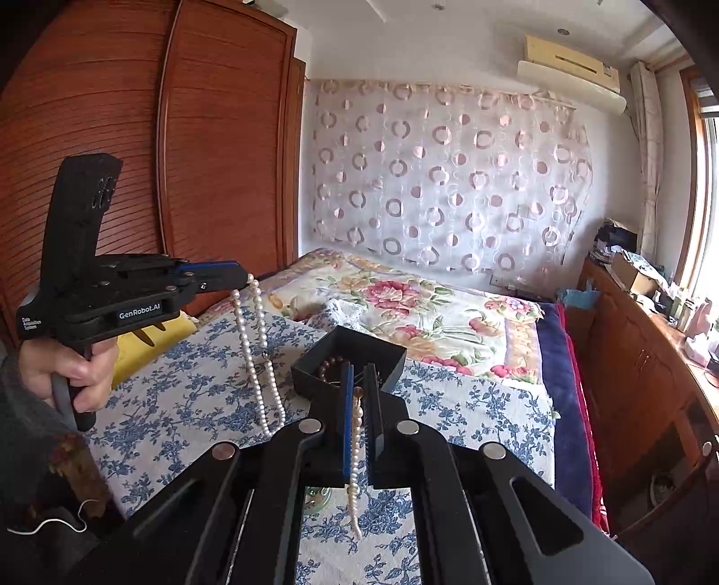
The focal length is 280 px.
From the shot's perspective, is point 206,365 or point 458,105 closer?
point 206,365

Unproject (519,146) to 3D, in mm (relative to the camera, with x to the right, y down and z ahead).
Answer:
(1157, -1125, 1499)

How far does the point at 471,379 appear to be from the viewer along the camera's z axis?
434mm

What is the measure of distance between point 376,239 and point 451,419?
6.681 ft

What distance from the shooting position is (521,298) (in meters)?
1.909

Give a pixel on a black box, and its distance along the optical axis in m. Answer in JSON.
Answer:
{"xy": [387, 356], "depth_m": 0.439}

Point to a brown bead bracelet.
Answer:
(328, 365)

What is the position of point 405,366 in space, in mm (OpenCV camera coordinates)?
(82, 109, 466)

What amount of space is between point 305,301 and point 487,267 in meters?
1.525

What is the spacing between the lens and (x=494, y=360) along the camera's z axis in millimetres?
910

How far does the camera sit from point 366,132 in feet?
6.244

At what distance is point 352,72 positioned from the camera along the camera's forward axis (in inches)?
66.56

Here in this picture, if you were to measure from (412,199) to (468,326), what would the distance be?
1.278 meters

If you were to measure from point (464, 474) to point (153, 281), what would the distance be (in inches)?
7.08

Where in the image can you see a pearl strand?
(355, 455)

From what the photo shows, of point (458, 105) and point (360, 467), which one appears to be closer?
point (360, 467)

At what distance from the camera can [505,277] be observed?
1954 mm

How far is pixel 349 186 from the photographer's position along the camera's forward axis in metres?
2.163

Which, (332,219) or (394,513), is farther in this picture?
(332,219)

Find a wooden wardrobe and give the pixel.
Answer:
(135, 135)

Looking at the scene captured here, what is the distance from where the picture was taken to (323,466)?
0.224 ft
